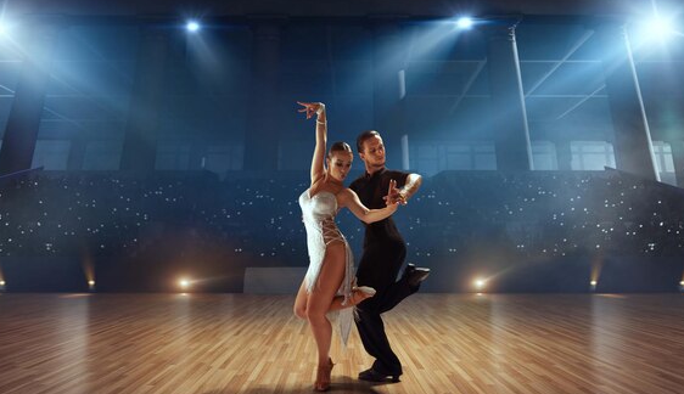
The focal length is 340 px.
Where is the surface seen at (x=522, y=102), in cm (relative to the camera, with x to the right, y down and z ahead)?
(557, -291, 1047)

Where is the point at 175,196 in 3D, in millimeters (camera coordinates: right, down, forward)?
(-4301, -18, 8813)

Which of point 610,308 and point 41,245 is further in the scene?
point 41,245

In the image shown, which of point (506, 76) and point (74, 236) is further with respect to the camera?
point (506, 76)

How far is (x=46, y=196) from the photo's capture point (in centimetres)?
861

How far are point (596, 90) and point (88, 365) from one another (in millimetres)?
23041

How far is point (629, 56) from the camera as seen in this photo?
36.1 ft

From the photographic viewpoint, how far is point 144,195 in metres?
8.75

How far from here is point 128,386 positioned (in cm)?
223

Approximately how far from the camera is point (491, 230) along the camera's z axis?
8578 mm

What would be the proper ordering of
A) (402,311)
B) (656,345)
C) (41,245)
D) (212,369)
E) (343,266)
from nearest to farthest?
(343,266), (212,369), (656,345), (402,311), (41,245)

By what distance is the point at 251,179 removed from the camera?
9.05 metres

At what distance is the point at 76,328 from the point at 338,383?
12.0ft

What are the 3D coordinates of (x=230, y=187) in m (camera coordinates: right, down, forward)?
(-2.93, -0.24, 8.94)

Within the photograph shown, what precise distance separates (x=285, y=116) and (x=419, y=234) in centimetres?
1359

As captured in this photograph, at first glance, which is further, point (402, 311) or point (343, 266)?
point (402, 311)

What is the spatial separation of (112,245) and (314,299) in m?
8.34

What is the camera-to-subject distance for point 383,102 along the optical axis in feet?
35.3

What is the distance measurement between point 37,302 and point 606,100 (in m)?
25.4

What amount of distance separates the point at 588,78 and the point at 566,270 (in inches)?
523

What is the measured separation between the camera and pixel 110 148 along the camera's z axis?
2363 centimetres

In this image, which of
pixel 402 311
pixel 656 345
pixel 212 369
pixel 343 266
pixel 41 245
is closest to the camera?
pixel 343 266

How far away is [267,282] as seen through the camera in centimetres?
810
